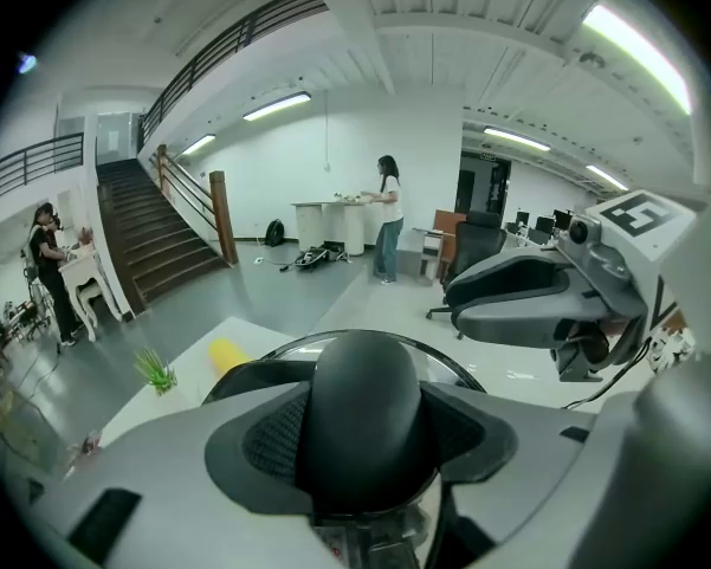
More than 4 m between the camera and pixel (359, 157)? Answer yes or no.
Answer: No
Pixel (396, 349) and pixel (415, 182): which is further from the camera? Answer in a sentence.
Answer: Of pixel (396, 349) and pixel (415, 182), the one farther from the camera is pixel (415, 182).
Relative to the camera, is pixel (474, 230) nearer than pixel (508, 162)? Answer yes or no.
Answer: Yes
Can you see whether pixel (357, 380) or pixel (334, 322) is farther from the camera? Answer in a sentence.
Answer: As for pixel (357, 380) and pixel (334, 322), the farther away is pixel (334, 322).
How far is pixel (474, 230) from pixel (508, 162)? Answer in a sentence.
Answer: The Euclidean distance from pixel (474, 230) to pixel (508, 162) measures 4.03 m.
